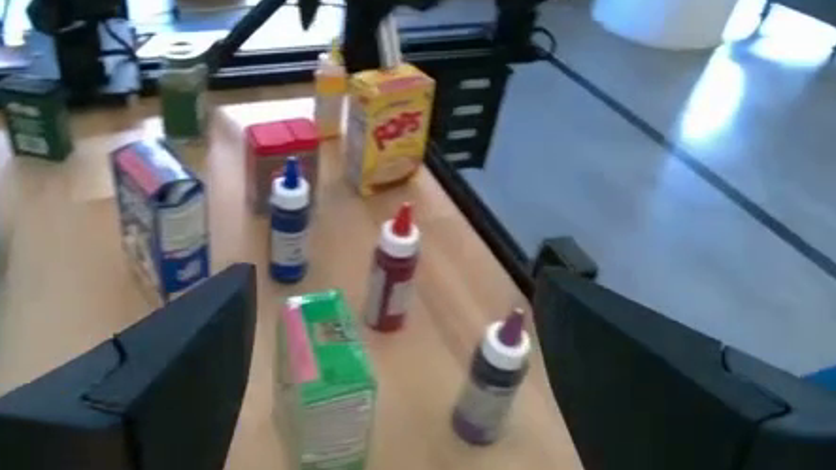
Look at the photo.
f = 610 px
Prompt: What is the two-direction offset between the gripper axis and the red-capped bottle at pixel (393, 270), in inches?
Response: 1.2 inches right, 6.3 inches down

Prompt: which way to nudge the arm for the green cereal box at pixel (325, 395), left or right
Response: left

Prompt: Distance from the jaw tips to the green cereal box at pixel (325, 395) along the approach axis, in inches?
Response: 6.2 inches

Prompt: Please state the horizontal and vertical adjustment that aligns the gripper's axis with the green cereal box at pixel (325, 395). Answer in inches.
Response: 0.7 inches left, 5.9 inches down

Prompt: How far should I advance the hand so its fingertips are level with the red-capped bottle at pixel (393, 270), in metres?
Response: 0.309 metres

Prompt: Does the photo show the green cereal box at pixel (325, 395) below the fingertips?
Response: yes

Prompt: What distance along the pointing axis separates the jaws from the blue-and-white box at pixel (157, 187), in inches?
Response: 11.7 inches

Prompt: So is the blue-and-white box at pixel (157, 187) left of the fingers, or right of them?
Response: left

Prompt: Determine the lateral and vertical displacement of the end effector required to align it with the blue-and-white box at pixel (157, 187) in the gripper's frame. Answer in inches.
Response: 5.3 inches left, 3.5 inches down

